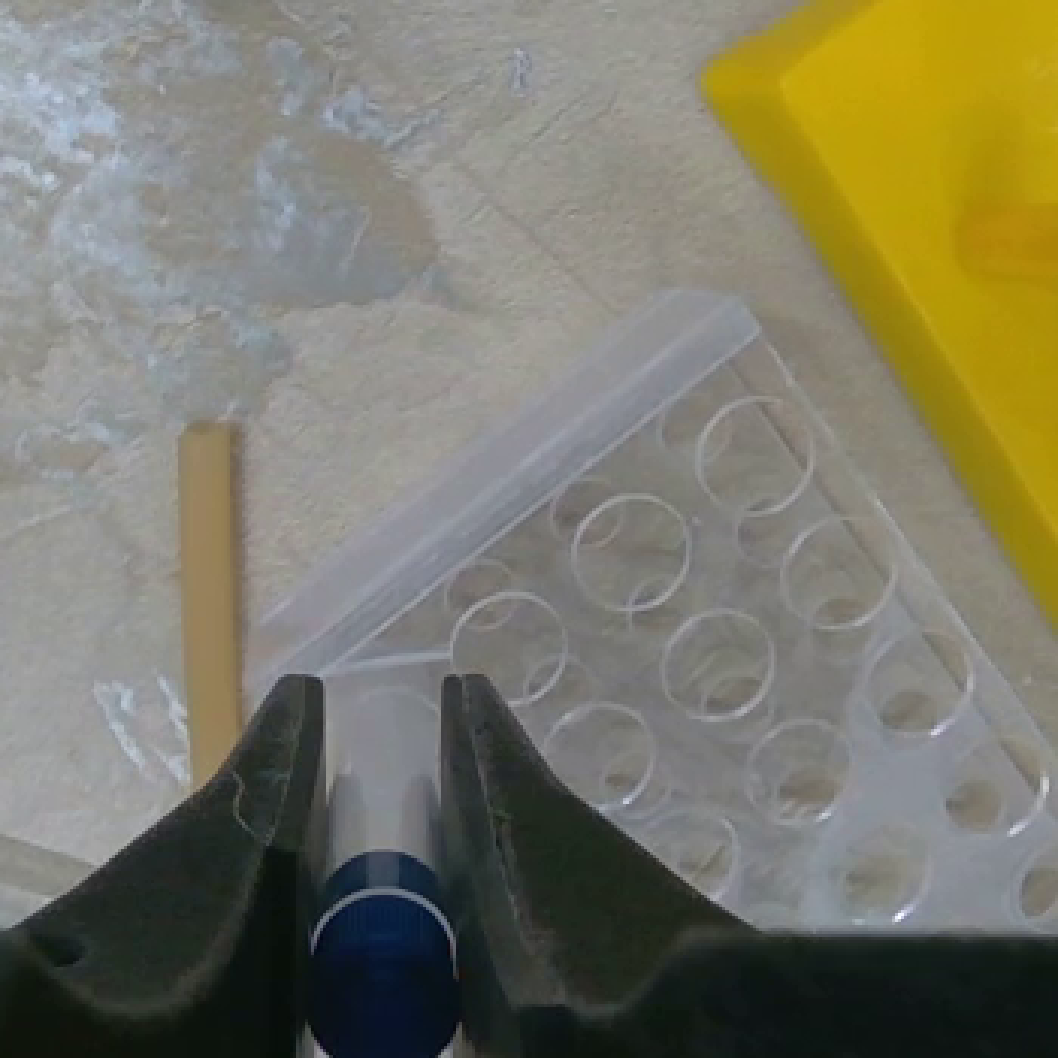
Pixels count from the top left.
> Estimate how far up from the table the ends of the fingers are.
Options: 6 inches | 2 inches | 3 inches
2 inches
